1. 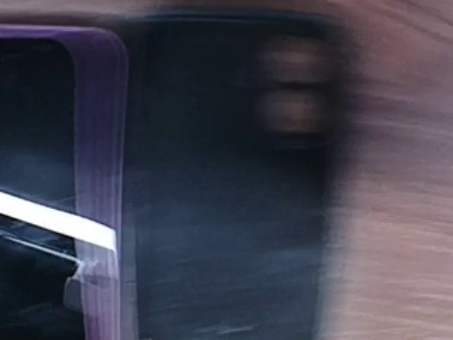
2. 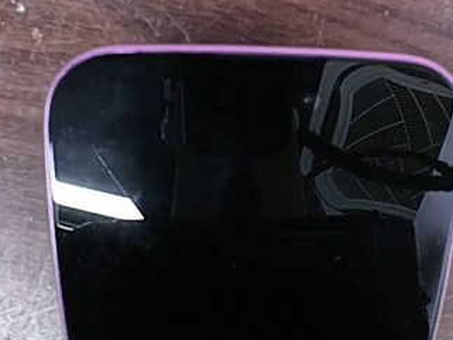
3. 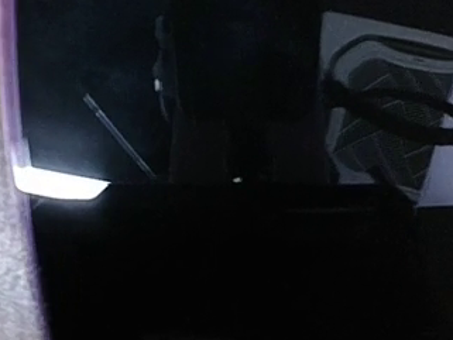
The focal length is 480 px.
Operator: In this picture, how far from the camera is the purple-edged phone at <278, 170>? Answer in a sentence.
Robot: Measured from the camera, the purple-edged phone at <278, 170> is 7.8 cm away.
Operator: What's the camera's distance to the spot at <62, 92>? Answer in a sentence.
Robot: Looking through the camera, the spot at <62, 92> is about 7.7 cm away.
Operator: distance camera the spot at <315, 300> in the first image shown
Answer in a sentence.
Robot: Looking through the camera, the spot at <315, 300> in the first image shown is about 17.8 cm away.
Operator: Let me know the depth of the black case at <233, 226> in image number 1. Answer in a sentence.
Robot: The black case at <233, 226> in image number 1 lies at roughly 17.1 cm from the camera.
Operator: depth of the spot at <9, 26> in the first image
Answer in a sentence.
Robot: The depth of the spot at <9, 26> in the first image is 15.5 cm.
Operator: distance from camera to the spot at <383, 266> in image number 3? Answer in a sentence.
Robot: Along the camera's viewing axis, the spot at <383, 266> in image number 3 is 8.1 cm out.
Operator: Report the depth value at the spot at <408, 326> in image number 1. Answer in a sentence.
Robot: The distance between the lens and the spot at <408, 326> in image number 1 is 18.1 cm.
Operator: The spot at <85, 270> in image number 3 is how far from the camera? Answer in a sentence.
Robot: In camera coordinates, the spot at <85, 270> in image number 3 has a depth of 8.3 cm.
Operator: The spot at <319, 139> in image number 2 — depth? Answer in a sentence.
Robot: Seen from the camera, the spot at <319, 139> in image number 2 lies at a depth of 10.0 cm.
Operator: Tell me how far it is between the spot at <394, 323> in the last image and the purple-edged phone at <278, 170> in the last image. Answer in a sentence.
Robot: Taking depth into account, the spot at <394, 323> in the last image and the purple-edged phone at <278, 170> in the last image are 3.8 cm apart.
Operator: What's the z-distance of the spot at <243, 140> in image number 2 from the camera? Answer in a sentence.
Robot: Along the camera's viewing axis, the spot at <243, 140> in image number 2 is 9.8 cm out.
